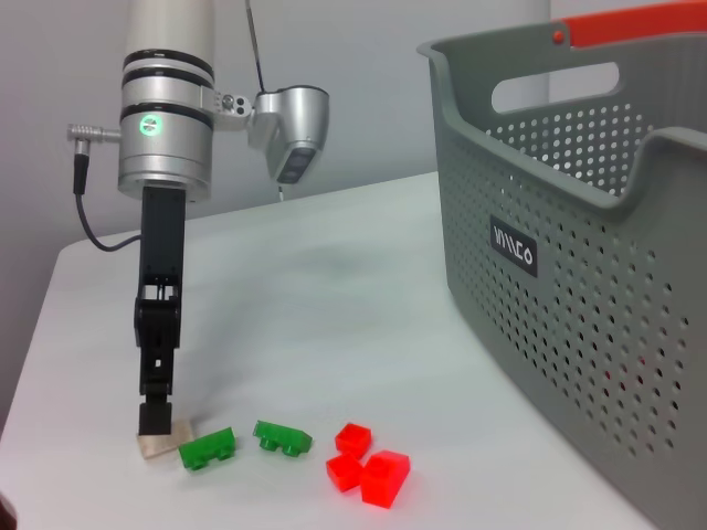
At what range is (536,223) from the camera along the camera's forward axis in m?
0.340

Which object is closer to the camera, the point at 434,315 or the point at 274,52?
the point at 434,315

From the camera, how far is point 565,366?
349 mm

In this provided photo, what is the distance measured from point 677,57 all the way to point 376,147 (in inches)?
15.04

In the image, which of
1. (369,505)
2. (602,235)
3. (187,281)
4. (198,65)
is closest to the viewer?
(602,235)

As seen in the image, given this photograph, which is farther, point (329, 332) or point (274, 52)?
point (274, 52)

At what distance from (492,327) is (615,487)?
0.125 m

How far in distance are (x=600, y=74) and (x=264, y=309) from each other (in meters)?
0.520

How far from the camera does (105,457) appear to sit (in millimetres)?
412

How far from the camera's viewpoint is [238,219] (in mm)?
741

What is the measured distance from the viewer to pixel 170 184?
393mm

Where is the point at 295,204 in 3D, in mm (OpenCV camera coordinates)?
(-74, -72, 764)

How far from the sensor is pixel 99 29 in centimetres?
69.4

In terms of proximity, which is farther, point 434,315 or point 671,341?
point 434,315

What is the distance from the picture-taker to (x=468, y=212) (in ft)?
1.417

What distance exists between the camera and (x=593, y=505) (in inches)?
13.27

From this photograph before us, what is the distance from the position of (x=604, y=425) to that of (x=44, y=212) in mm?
648

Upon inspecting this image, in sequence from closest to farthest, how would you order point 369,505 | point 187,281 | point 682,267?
point 682,267
point 369,505
point 187,281

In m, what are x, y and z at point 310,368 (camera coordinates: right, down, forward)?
(-0.035, 0.071, 0.470)

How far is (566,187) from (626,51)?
28.0cm

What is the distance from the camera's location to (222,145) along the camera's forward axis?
0.783m

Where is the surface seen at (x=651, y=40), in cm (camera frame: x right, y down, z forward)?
(22.1, -17.3, 51.5)

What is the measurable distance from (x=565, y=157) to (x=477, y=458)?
0.283m
